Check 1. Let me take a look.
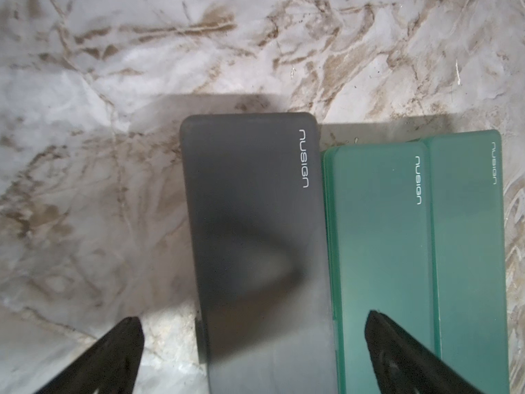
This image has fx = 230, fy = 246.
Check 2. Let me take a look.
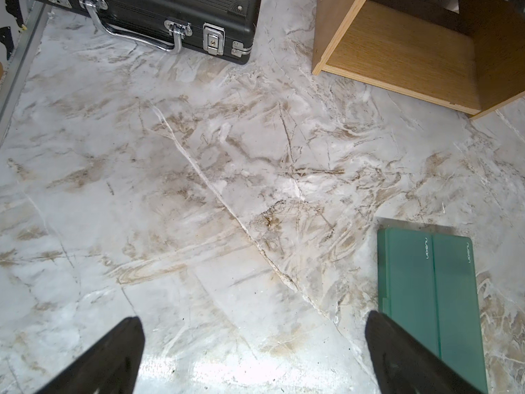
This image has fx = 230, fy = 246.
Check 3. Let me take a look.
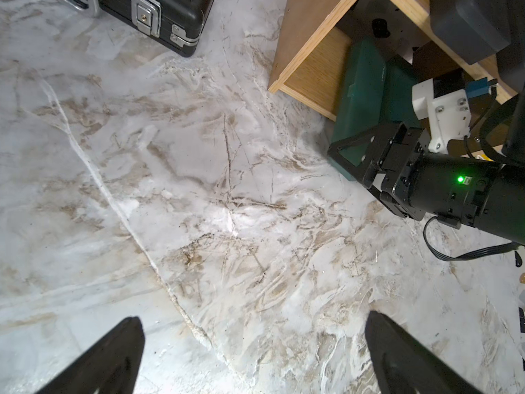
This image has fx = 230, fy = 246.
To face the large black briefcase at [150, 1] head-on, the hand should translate 9.9 cm to the left and 14.2 cm up.
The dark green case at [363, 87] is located 34.4 cm from the end effector's fingertips.
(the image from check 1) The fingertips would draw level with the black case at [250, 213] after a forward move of 2.9 cm.
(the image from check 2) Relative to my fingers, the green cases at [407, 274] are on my right.
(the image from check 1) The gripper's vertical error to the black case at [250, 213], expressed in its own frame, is 3.3 cm up.
